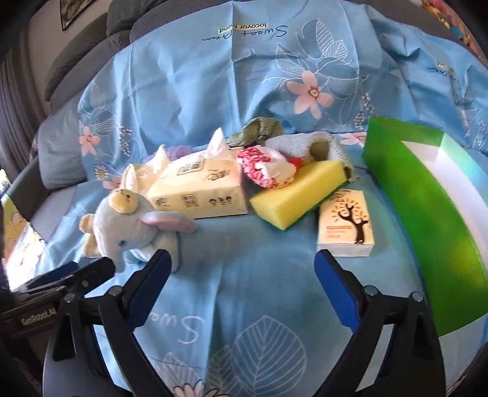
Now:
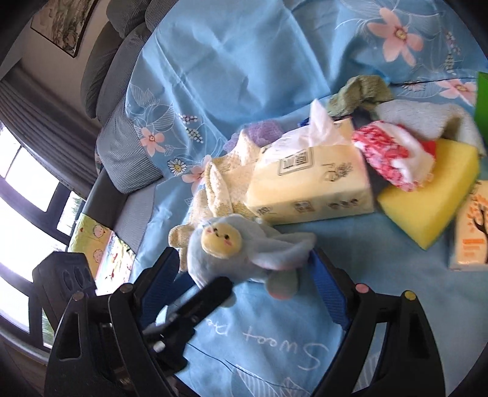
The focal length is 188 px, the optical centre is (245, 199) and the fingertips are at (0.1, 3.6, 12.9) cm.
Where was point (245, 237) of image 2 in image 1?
[140, 204]
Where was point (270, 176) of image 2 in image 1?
[171, 176]
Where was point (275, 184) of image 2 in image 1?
[172, 181]
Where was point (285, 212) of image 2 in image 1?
[176, 206]
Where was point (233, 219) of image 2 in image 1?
[135, 193]
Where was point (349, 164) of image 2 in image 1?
[228, 170]
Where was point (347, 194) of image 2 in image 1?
[222, 191]
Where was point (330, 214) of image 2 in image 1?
[211, 212]
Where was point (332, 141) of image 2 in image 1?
[221, 157]
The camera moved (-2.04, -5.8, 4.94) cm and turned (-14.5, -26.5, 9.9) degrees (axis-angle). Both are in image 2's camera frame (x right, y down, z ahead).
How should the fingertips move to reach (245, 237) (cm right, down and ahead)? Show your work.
In image 1: (140, 204)
Lens distortion: significant, but it mostly cancels in the depth
With the camera's turn undone = (140, 204) rotated by (14.5, 26.5, -9.9) degrees = (234, 167)
Disparity in y = 167 - 237 = -70 px
Pixels from centre = 167 - 199 = -32 px
Depth = (focal length · move down - pixels from centre · move ahead) / disparity = (188 · (-5.8) - (-32) · 4.94) / (-70) = (-1090.4 - (-158.08)) / (-70) = -932.32 / (-70) = 13.3 cm
Right of the camera = (x - centre x) · depth / focal length = (245 - 245) · 13.3 / 188 = 0.0 cm
Down from the camera = (y - centre y) · depth / focal length = (237 - 199) · 13.3 / 188 = 2.7 cm
Offset = (right, down, depth) - fingertips = (0.0, 2.7, 13.3) - (0.1, 3.6, 12.9) = (-0.1, -0.9, 0.4) cm
If I closed now, would that point be between the fingertips? maybe
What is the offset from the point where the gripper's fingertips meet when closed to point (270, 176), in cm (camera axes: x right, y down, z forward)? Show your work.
In image 1: (171, 176)
Lens distortion: small
With the camera's turn undone = (171, 176) rotated by (14.5, 26.5, -9.9) degrees = (253, 134)
Disparity in y = 134 - 176 = -42 px
Pixels from centre = 134 - 199 = -65 px
Depth = (focal length · move down - pixels from centre · move ahead) / disparity = (188 · (-5.8) - (-65) · 4.94) / (-42) = (-1090.4 - (-321.1)) / (-42) = -769.3 / (-42) = 18.3 cm
Right of the camera ≈ 2.6 cm
Down from the camera ≈ -2.3 cm
Offset = (right, down, depth) - fingertips = (2.6, -2.3, 18.3) - (0.1, 3.6, 12.9) = (2.5, -5.9, 5.4) cm
If I closed now, would that point be between the fingertips? no
